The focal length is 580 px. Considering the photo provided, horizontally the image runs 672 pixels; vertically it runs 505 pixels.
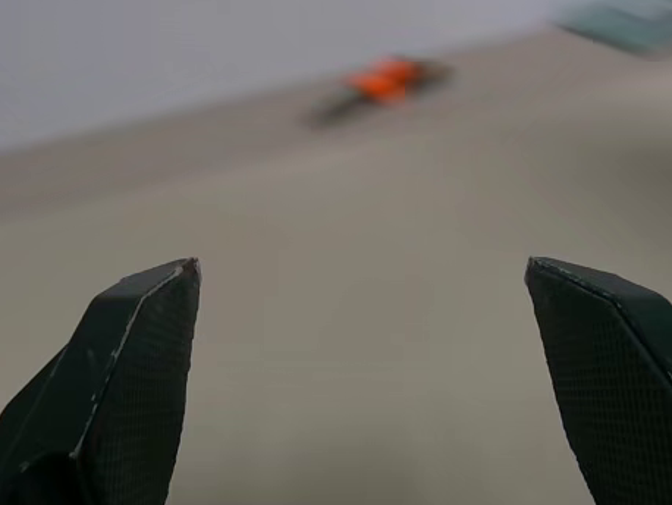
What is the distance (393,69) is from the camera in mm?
589

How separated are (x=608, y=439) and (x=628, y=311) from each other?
0.69 inches

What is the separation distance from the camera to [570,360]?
9.0cm

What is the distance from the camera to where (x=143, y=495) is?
0.071m

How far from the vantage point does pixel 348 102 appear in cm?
56.9

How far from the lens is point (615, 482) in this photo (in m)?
0.077

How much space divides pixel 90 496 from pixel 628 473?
0.207ft

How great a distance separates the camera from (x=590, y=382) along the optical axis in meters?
0.083

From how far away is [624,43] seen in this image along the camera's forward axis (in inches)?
22.01

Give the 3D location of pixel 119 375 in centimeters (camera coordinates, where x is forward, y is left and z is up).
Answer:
(6.5, 2.5, -1.4)

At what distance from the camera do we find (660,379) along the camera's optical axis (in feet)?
0.219

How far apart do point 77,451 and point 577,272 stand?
74 mm

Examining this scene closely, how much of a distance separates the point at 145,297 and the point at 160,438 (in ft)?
0.063

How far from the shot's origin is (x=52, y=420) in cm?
5.9

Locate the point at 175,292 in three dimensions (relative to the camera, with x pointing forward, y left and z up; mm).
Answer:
(88, 25, -6)

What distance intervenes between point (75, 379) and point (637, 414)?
0.215 ft

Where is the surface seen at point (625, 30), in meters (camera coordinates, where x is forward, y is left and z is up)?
(0.577, -0.288, 0.222)
